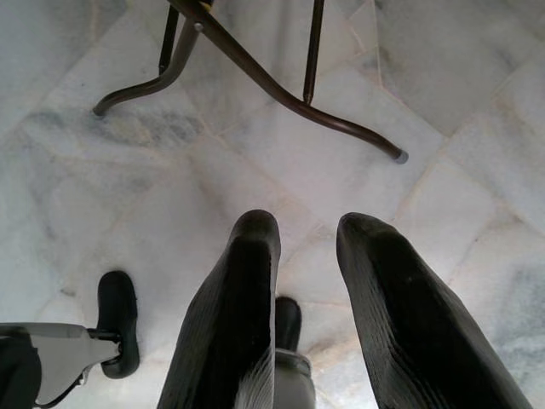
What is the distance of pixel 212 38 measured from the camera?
0.408 m

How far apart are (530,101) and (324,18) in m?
0.459

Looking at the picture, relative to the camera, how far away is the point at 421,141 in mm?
696

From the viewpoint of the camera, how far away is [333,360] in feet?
2.089

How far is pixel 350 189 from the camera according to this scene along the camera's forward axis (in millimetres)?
687

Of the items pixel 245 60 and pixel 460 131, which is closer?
pixel 245 60

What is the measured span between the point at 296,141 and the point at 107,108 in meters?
0.387

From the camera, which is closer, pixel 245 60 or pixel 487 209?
pixel 245 60

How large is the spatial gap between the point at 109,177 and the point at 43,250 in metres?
0.200

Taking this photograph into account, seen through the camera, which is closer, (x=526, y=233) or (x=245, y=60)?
(x=245, y=60)

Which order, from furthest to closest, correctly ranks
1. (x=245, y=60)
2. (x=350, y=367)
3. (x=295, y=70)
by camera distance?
(x=295, y=70) > (x=350, y=367) > (x=245, y=60)

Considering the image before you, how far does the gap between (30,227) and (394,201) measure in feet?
2.464

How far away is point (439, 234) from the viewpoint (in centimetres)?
66.7

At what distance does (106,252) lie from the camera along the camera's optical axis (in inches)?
27.44

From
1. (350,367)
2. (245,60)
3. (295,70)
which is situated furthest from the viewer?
(295,70)

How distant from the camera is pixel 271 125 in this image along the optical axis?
716mm

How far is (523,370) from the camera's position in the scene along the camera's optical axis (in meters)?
0.626

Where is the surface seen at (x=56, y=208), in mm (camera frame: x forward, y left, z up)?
(719, 454, -17)

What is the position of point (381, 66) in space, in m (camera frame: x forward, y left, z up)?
(0.724, -0.230, 0.283)

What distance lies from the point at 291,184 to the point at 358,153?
14.8cm

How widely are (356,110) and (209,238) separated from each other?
0.397m

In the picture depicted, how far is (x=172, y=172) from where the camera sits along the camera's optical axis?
71.5 cm

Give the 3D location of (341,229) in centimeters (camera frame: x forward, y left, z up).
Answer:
(10.1, -2.0, -0.9)
